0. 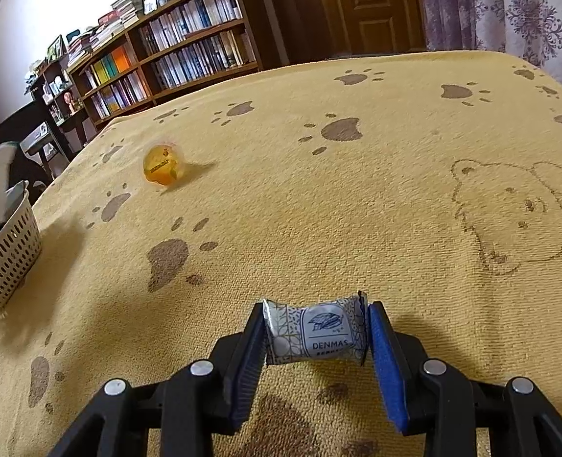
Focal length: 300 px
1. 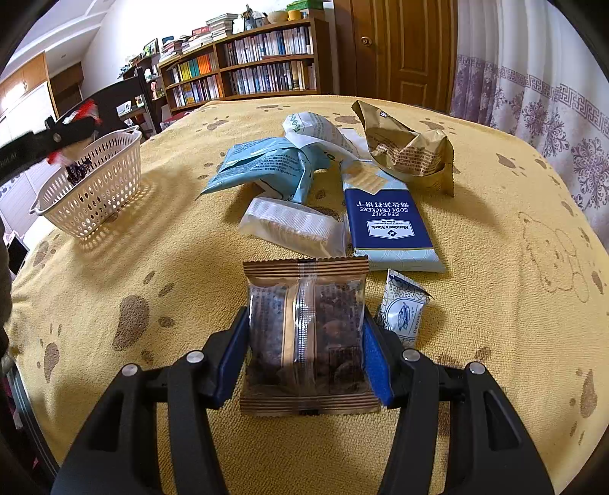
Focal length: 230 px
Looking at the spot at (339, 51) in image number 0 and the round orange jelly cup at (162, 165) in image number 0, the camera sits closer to the round orange jelly cup at (162, 165) in image number 0.
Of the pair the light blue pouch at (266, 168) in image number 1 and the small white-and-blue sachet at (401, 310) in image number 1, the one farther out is the light blue pouch.
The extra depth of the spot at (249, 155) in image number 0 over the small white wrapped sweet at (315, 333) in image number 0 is 6 inches.
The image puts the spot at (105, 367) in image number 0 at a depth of 6 inches.
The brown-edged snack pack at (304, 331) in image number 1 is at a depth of 4 inches.
